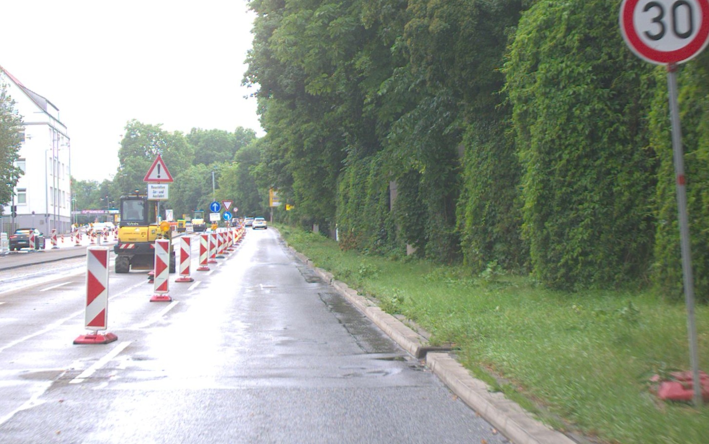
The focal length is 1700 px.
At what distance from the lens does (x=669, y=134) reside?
22.5 m

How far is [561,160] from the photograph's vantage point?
26679mm

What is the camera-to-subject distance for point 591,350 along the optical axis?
658 inches

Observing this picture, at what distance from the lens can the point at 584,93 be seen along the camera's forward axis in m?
26.4

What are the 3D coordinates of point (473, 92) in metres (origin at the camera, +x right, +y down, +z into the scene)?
(2.29, -2.46, 32.60)

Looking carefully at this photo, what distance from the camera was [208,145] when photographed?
151ft

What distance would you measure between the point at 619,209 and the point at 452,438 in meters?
14.2

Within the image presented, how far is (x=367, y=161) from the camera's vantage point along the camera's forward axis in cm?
7805

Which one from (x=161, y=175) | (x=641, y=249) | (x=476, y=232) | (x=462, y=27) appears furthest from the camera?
(x=161, y=175)

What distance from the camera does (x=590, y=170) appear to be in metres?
26.4

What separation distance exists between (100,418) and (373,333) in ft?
41.8

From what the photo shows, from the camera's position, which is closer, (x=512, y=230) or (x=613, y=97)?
(x=613, y=97)

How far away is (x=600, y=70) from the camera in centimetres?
2628

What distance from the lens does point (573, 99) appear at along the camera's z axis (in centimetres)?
2649

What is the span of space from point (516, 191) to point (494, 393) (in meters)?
18.9

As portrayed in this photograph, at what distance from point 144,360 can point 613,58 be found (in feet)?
31.5

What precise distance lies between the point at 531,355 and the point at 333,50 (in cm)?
2686

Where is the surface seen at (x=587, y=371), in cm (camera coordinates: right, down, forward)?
(202, 128, 1470)

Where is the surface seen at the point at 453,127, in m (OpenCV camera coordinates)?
(2.25, -2.13, 38.68)

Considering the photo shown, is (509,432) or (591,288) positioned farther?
(591,288)

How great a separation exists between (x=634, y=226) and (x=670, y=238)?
2.06 ft

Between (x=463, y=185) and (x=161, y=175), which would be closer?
(x=463, y=185)

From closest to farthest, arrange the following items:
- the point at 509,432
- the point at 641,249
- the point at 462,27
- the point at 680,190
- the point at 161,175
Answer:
the point at 509,432, the point at 680,190, the point at 641,249, the point at 462,27, the point at 161,175
